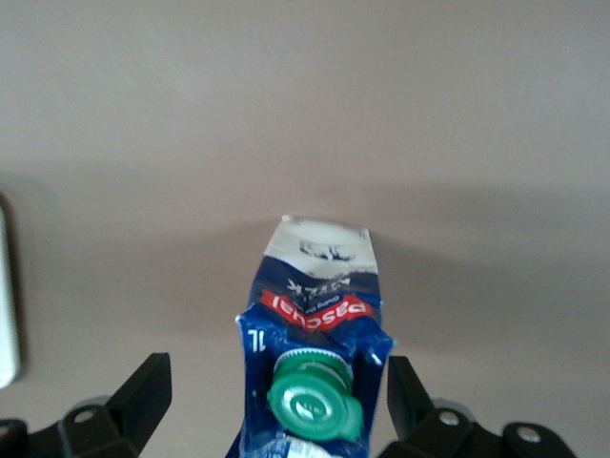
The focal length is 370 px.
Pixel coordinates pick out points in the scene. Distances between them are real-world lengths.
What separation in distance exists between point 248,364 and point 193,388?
0.865ft

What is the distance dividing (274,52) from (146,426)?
260 mm

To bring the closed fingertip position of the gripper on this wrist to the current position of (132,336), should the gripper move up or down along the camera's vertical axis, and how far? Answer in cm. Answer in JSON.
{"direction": "down", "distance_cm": 4.4}

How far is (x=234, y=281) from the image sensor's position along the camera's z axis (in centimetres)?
33.7

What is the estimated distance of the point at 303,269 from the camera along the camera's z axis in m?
0.22

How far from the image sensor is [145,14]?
282 mm

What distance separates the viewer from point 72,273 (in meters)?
0.35

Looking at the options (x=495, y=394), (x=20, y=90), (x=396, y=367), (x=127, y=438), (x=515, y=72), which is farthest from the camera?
(x=495, y=394)

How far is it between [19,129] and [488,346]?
0.46 metres

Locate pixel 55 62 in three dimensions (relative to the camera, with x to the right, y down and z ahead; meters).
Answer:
(-0.204, -0.136, 0.297)

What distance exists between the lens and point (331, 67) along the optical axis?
283mm

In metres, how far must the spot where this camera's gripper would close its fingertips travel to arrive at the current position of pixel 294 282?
0.05

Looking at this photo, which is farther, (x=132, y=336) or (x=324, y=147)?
(x=132, y=336)

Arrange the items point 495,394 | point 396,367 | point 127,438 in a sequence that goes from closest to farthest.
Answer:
point 127,438 → point 396,367 → point 495,394

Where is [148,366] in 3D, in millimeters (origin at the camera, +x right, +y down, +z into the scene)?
(-59, 50, 135)

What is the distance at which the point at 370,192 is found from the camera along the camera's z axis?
0.31 metres

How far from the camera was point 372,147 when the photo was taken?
0.974ft

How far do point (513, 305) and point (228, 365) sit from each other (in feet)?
0.89

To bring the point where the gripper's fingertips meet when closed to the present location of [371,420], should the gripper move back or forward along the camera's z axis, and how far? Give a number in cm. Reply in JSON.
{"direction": "back", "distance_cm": 2.1}

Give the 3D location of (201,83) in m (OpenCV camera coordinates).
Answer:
(-0.084, -0.117, 0.293)

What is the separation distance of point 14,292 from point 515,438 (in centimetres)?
43.0

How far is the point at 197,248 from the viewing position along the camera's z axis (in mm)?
331

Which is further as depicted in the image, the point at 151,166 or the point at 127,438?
the point at 151,166

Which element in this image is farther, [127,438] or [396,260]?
[396,260]

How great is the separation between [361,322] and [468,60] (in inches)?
8.87

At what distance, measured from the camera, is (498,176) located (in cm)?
29.6

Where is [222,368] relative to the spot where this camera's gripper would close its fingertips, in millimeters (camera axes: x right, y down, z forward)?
(-73, 77, 199)
